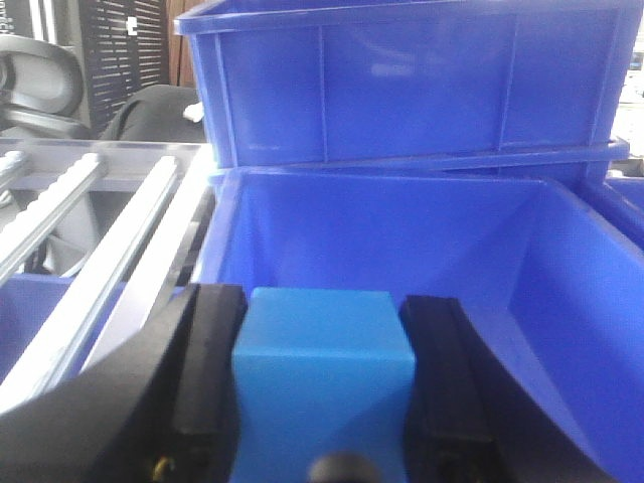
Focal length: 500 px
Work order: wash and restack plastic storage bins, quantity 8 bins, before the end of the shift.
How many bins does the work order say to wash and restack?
The work order says to wash and restack 8 bins.
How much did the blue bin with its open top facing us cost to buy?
I can't tell its price from a photo.
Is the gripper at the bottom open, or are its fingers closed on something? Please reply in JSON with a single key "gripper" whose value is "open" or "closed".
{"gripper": "closed"}
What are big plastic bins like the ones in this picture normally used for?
They are normally used for storing and carrying items.
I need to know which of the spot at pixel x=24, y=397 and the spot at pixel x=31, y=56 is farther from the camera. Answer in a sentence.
That's the spot at pixel x=31, y=56.
